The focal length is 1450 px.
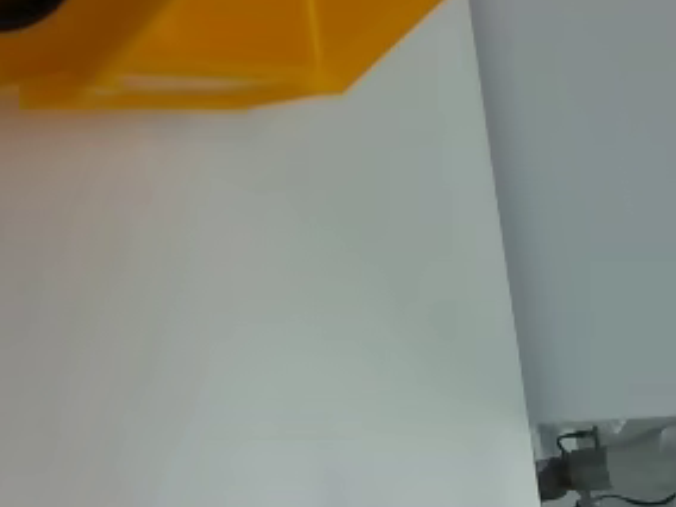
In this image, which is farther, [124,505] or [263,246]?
[263,246]

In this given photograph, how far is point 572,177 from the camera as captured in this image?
2.509 ft

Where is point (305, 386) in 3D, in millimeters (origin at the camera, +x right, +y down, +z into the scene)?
(-12, 51, 550)

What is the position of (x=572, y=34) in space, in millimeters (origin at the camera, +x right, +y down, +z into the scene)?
(121, -113, 757)

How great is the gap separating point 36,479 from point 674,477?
1.553 m

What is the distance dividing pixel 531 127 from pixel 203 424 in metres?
0.345

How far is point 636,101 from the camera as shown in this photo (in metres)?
0.747

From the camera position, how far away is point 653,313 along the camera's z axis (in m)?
0.757

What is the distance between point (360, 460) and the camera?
0.584 m

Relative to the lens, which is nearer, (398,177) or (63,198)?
(63,198)

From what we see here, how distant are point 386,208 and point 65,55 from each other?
0.987 ft

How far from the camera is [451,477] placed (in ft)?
2.180

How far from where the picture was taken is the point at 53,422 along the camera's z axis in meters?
0.413

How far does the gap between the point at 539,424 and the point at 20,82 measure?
495 millimetres

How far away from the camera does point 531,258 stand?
0.778 meters

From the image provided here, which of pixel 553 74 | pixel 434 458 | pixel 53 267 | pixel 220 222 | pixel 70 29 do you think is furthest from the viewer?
pixel 553 74

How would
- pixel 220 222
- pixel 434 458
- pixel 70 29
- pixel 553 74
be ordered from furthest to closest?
pixel 553 74 > pixel 434 458 > pixel 220 222 > pixel 70 29

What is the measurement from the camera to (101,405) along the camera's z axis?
1.423ft

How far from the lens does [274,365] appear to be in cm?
53.1

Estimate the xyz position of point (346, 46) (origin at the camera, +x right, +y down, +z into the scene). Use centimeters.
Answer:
(0.3, -6.5, 46.1)

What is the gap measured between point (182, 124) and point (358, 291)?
0.135 m

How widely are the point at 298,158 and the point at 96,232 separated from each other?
0.141 m

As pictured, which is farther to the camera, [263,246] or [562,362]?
[562,362]
